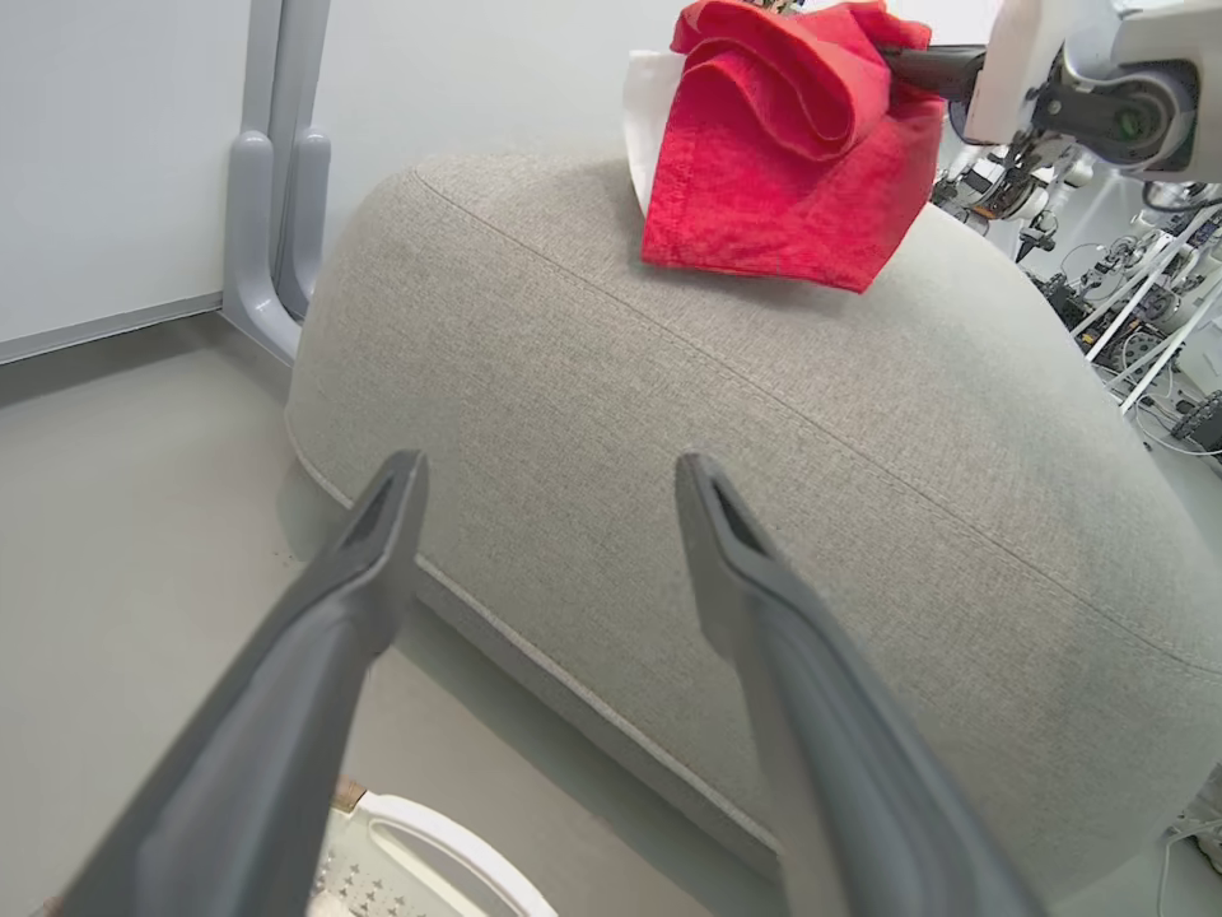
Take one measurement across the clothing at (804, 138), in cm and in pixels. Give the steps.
Actual size ≈ 13.8 cm
Edge pixels: (667, 120), (938, 156)
Apparent size = √((938 − 667)² + (156 − 120)²) = 273 px
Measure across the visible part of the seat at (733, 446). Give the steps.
Actual size ≈ 50.9 cm
Edge pixels: (393, 175), (1181, 804)
Apparent size = √((1181 − 393)² + (804 − 175)²) = 1008 px
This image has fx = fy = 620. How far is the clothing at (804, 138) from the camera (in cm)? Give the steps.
Distance from the camera = focal length × actual size ÷ apparent size = 620 × 13.8 ÷ 273 = 31.3 cm
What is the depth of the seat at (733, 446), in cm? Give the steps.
Distance from the camera = focal length × actual size ÷ apparent size = 620 × 50.9 ÷ 1008 = 31.3 cm
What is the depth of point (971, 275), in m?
0.48
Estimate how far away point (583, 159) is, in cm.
39.1
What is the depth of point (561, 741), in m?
0.47
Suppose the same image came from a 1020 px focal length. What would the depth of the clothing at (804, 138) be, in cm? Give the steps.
Distance from the camera = focal length × actual size ÷ apparent size = 1020 × 13.8 ÷ 273 = 51.6 cm
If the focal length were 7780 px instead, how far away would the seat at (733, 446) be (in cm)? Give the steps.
Distance from the camera = focal length × actual size ÷ apparent size = 7780 × 50.9 ÷ 1008 = 392.9 cm
